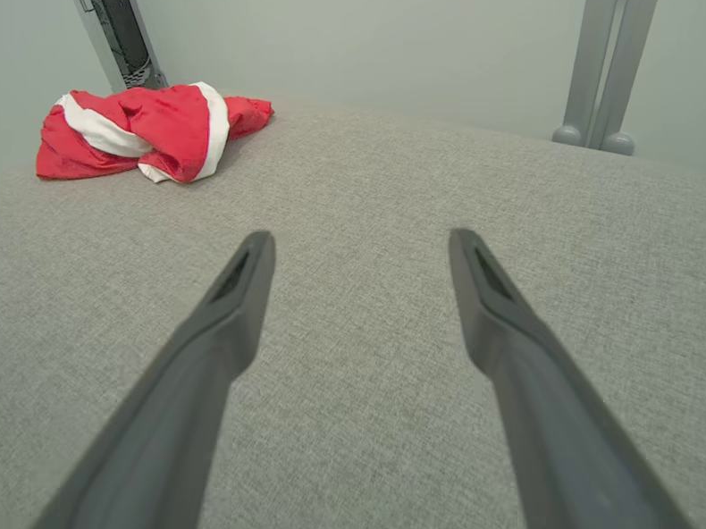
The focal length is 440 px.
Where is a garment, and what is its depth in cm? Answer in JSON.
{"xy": [161, 131], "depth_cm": 36.3}
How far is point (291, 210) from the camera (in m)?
0.318
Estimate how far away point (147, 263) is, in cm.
29.4
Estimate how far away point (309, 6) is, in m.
0.801
